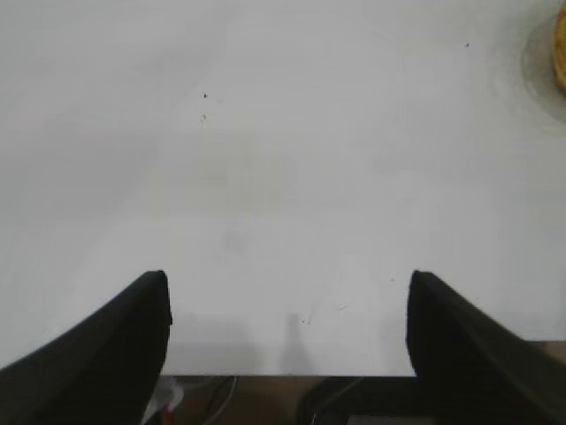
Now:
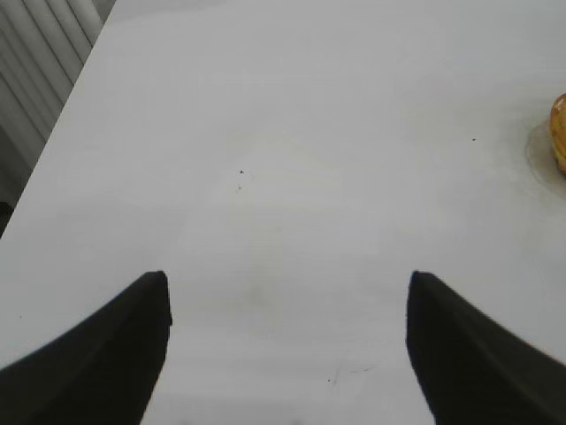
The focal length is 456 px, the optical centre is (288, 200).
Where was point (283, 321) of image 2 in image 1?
[259, 264]
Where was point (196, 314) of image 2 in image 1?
[170, 260]
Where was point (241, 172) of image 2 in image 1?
[205, 96]
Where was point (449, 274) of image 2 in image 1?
[429, 208]
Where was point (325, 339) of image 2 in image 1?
[301, 280]
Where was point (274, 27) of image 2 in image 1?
out of view
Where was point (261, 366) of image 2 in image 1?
[238, 309]
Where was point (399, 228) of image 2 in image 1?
[379, 158]
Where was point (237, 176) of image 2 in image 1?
[201, 101]
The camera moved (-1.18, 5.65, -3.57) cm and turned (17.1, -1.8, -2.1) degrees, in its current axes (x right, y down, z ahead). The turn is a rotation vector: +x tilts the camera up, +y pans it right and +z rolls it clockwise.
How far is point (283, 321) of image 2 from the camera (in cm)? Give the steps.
Same point in image 1: (259, 264)
Lens distortion: small
Corrected for the turn = (259, 264) rotated by (-17.1, 1.8, 2.1) degrees = (266, 412)
Disparity in y = 412 − 321 = 91 px
Pixels from centre = 412 − 200 = 212 px
Depth = (focal length × move down − pixels from centre × move ahead) ÷ disparity = (456 × 5.65 − 212 × (-3.57)) ÷ 91 = (2576.4 − (-756.84)) ÷ 91 = 3333.24 ÷ 91 = 36.6 cm
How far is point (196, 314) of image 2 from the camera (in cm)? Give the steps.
Same point in image 1: (170, 260)
Lens distortion: small
Corrected for the turn = (170, 260) rotated by (-17.1, 1.8, 2.1) degrees = (171, 403)
Disparity in y = 403 − 314 = 89 px
Pixels from centre = 403 − 200 = 203 px
Depth = (focal length × move down − pixels from centre × move ahead) ÷ disparity = (456 × 5.65 − 203 × (-3.57)) ÷ 89 = (2576.4 − (-724.71)) ÷ 89 = 3301.11 ÷ 89 = 37.1 cm
